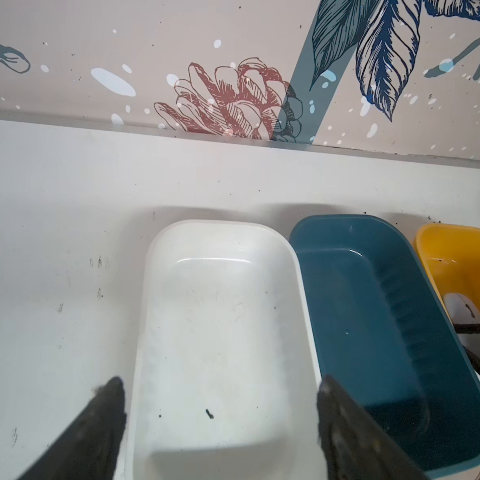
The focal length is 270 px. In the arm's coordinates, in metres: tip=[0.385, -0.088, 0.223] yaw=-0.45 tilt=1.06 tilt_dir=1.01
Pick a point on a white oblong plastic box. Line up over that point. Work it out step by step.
White oblong plastic box: at (225, 351)
Spot straight below the gripper: (178, 411)
Gap right in the image: about 0.047 m
Gap up in the image: about 0.054 m
Image right, in the arm's axes = (cos(yaw), sin(yaw)) = (cos(-0.45), sin(-0.45)) = (0.900, -0.435)
Image up, in the arm's axes = (-sin(yaw), cos(yaw)) = (0.435, 0.900)
Move = gap right * image right + gap up * image up = 0.047 * (0.900, -0.435) + 0.054 * (0.435, 0.900) = (0.066, 0.028) m
New position = tip + move = (0.385, -0.088) + (0.066, 0.028) = (0.451, -0.060) m
Length of the move = sqrt(0.066^2 + 0.028^2) = 0.072 m
Lined up already (within 0.02 m)? 0.072 >= 0.02, so no
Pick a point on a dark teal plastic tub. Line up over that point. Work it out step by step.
Dark teal plastic tub: at (388, 347)
Spot straight below the gripper: (178, 411)
Gap right in the image: about 0.254 m
Gap up in the image: about 0.064 m
Image right, in the arm's axes = (cos(yaw), sin(yaw)) = (cos(-0.45), sin(-0.45)) = (0.900, -0.435)
Image up, in the arm's axes = (-sin(yaw), cos(yaw)) = (0.435, 0.900)
Move = gap right * image right + gap up * image up = 0.254 * (0.900, -0.435) + 0.064 * (0.435, 0.900) = (0.256, -0.053) m
New position = tip + move = (0.385, -0.088) + (0.256, -0.053) = (0.641, -0.141) m
Length of the move = sqrt(0.256^2 + (-0.053)^2) = 0.261 m
Lined up already (within 0.02 m)? 0.261 >= 0.02, so no
